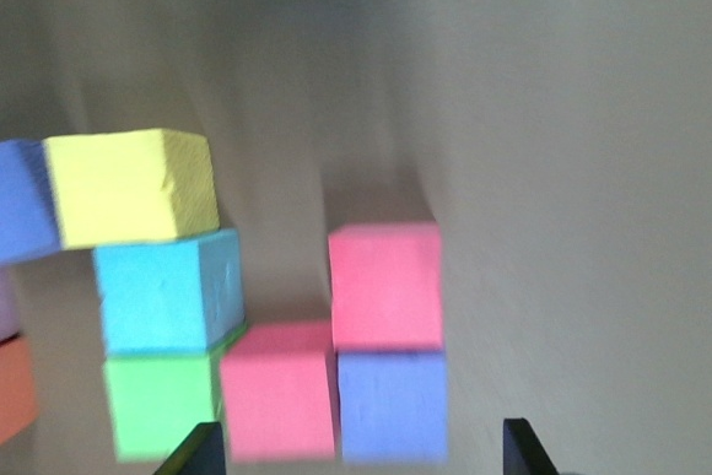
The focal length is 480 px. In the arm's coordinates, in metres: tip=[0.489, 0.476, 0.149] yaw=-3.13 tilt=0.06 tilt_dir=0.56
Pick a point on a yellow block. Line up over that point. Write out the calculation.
Yellow block: pixel (129, 185)
Where the gripper would land: (383, 337)
Gap right in the picture ~ -0.131 m
Gap up in the picture ~ 0.084 m
Picture right, in the arm's axes = (cos(yaw), sin(yaw)) = (cos(-3.13), sin(-3.13)) = (-1.000, -0.012)
Picture up, in the arm's axes = (-sin(yaw), cos(yaw)) = (0.012, -1.000)
Move = gap right * picture right + gap up * picture up = -0.131 * (-1.000, -0.012) + 0.084 * (0.012, -1.000) = (0.132, -0.082) m
New position = tip + move = (0.489, 0.476) + (0.132, -0.082) = (0.621, 0.394) m
Length of the move = sqrt(0.132**2 + (-0.082)**2) = 0.155 m
Lined up already (within 0.02 m)? 0.155 >= 0.02, so no
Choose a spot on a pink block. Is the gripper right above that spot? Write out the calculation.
Pink block: pixel (386, 269)
Where the gripper would land: (383, 337)
Gap right in the picture ~ 0.002 m
Gap up in the picture ~ 0.038 m
Picture right, in the arm's axes = (cos(yaw), sin(yaw)) = (cos(-3.13), sin(-3.13)) = (-1.000, -0.012)
Picture up, in the arm's axes = (-sin(yaw), cos(yaw)) = (0.012, -1.000)
Move = gap right * picture right + gap up * picture up = 0.002 * (-1.000, -0.012) + 0.038 * (0.012, -1.000) = (-0.002, -0.038) m
New position = tip + move = (0.489, 0.476) + (-0.002, -0.038) = (0.487, 0.438) m
Length of the move = sqrt((-0.002)**2 + (-0.038)**2) = 0.038 m
Lined up (within 0.02 m)? 0.038 >= 0.02, so no
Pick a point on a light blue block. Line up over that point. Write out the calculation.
Light blue block: pixel (170, 293)
Where the gripper would land: (383, 337)
Gap right in the picture ~ -0.115 m
Gap up in the picture ~ 0.025 m
Picture right, in the arm's axes = (cos(yaw), sin(yaw)) = (cos(-3.13), sin(-3.13)) = (-1.000, -0.012)
Picture up, in the arm's axes = (-sin(yaw), cos(yaw)) = (0.012, -1.000)
Move = gap right * picture right + gap up * picture up = -0.115 * (-1.000, -0.012) + 0.025 * (0.012, -1.000) = (0.115, -0.024) m
New position = tip + move = (0.489, 0.476) + (0.115, -0.024) = (0.604, 0.452) m
Length of the move = sqrt(0.115**2 + (-0.024)**2) = 0.117 m
Lined up already (within 0.02 m)? 0.117 >= 0.02, so no
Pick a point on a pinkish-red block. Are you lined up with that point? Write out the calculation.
Pinkish-red block: pixel (279, 386)
Where the gripper would land: (383, 337)
Gap right in the picture ~ -0.057 m
Gap up in the picture ~ -0.027 m
Picture right, in the arm's axes = (cos(yaw), sin(yaw)) = (cos(-3.13), sin(-3.13)) = (-1.000, -0.012)
Picture up, in the arm's axes = (-sin(yaw), cos(yaw)) = (0.012, -1.000)
Move = gap right * picture right + gap up * picture up = -0.057 * (-1.000, -0.012) + (-0.027) * (0.012, -1.000) = (0.057, 0.028) m
New position = tip + move = (0.489, 0.476) + (0.057, 0.028) = (0.546, 0.504) m
Length of the move = sqrt(0.057**2 + 0.028**2) = 0.064 m
Lined up (within 0.02 m)? 0.064 >= 0.02, so no
